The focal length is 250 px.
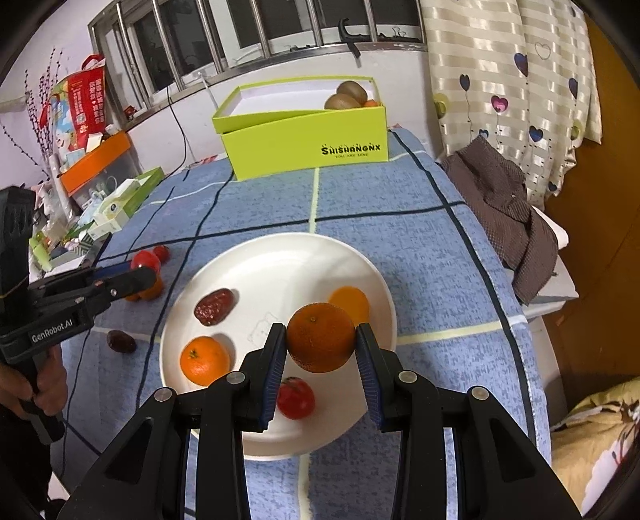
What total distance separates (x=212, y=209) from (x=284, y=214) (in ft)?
0.449

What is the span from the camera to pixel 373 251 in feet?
0.773

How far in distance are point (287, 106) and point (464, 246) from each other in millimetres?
382

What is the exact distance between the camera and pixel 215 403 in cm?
6.4

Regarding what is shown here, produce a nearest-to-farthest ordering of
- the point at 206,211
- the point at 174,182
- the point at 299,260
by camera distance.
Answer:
the point at 299,260, the point at 206,211, the point at 174,182

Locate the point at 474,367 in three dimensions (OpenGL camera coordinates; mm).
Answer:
(111, -70, -139)

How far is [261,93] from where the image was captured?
0.401m

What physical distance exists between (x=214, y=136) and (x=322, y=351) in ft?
2.424

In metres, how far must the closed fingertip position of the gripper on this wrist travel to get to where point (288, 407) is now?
0.053

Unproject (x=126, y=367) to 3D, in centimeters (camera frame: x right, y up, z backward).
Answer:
(-21.0, -10.8, -19.2)

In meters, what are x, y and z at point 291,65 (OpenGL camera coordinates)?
(-0.068, 0.518, -0.468)

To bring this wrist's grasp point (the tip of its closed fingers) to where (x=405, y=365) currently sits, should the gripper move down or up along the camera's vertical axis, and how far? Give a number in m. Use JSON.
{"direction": "down", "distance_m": 0.031}

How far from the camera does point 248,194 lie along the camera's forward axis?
1.195ft

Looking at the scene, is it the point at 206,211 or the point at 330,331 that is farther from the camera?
the point at 206,211

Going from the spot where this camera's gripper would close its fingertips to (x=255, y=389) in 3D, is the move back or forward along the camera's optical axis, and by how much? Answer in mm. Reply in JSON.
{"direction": "back", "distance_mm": 54}

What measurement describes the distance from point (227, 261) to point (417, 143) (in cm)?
37.6

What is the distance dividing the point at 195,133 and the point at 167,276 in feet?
1.848

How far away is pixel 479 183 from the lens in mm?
501

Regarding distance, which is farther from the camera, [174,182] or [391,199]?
[174,182]

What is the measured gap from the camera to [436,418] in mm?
56

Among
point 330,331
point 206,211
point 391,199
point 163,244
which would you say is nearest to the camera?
point 330,331

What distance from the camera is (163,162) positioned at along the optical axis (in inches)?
26.03

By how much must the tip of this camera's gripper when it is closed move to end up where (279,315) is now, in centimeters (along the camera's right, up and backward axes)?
(-3.4, -0.3, -7.3)

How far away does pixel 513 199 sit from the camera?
1.486 ft

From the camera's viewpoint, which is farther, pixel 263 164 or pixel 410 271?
pixel 263 164

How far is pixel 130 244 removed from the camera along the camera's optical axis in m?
0.356

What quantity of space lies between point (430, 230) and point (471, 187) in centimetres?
40.9
